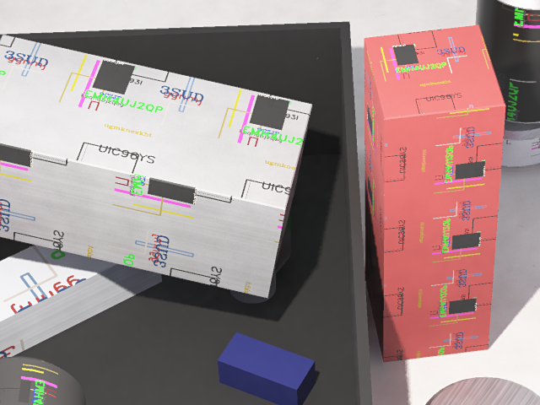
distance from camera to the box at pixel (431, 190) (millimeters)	1018
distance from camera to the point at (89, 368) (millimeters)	1129
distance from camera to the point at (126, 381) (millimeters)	1120
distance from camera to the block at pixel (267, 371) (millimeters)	1092
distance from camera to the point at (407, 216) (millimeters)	1031
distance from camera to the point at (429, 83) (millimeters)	992
